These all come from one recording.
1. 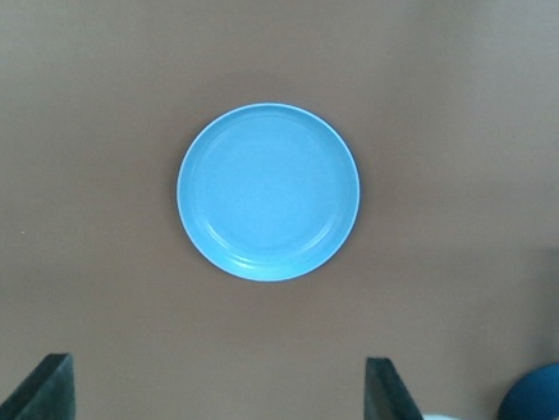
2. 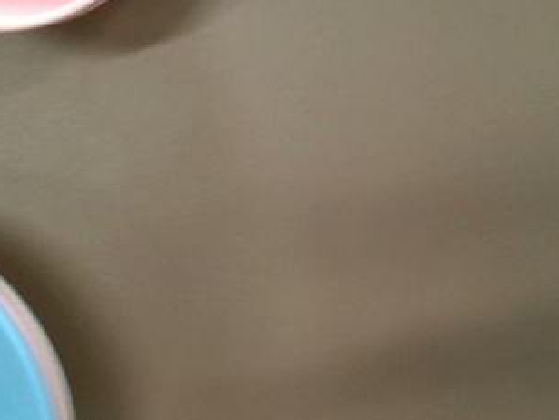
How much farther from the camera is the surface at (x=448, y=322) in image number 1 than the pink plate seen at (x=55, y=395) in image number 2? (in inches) 12.8 inches
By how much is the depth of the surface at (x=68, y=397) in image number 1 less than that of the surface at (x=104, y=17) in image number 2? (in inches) 6.1 inches
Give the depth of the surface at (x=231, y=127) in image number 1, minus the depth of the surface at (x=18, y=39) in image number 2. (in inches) 9.0 inches
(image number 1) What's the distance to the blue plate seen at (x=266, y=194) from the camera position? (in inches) around 21.8 inches
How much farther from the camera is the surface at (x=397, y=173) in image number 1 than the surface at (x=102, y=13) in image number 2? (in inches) 10.2 inches
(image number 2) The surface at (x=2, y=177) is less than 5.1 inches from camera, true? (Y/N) N
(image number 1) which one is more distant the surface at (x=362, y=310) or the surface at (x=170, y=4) the surface at (x=362, y=310)
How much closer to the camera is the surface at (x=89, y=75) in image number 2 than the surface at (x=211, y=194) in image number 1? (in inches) 9.7 inches
